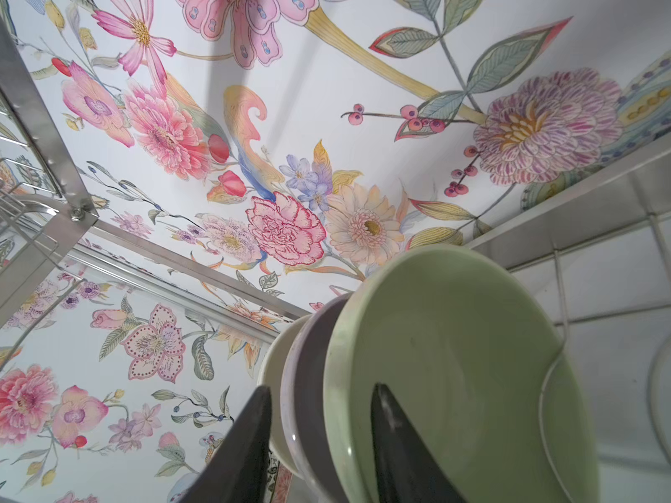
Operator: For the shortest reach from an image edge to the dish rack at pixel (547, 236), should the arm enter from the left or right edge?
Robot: right
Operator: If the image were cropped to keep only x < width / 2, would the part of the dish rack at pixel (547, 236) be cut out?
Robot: yes
